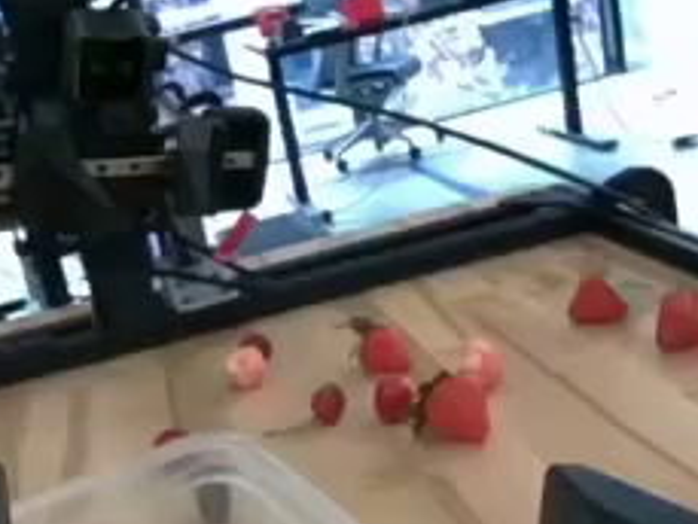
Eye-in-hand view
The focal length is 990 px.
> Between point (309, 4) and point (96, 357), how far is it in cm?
I'd say 383 cm.
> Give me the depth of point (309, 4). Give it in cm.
About 439 cm.
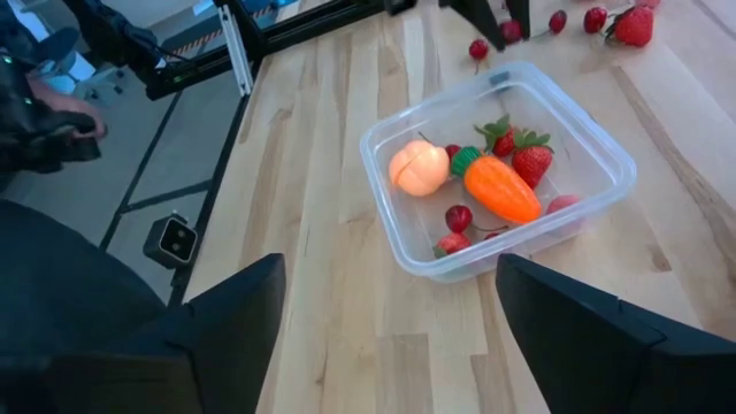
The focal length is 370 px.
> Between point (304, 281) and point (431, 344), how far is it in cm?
I'd say 14 cm.
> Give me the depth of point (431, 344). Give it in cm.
About 29 cm.
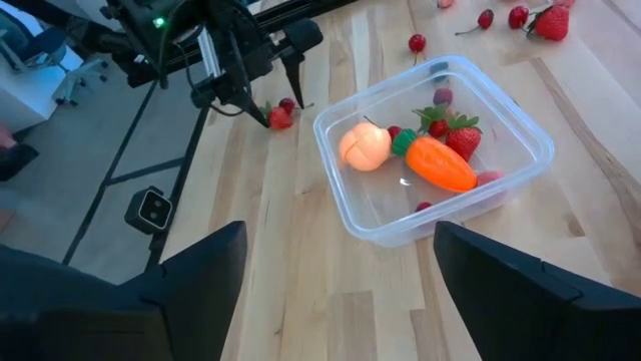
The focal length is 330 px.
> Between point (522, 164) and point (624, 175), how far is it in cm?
I'd say 8 cm.
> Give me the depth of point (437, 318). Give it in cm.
About 26 cm.
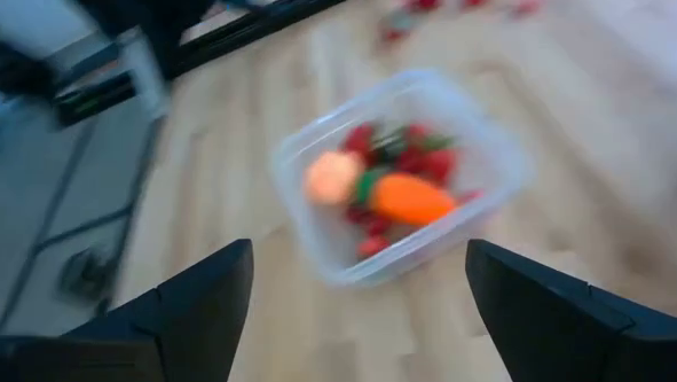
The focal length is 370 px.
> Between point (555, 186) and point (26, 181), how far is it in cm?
I'd say 285 cm.
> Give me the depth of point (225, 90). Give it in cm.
About 60 cm.
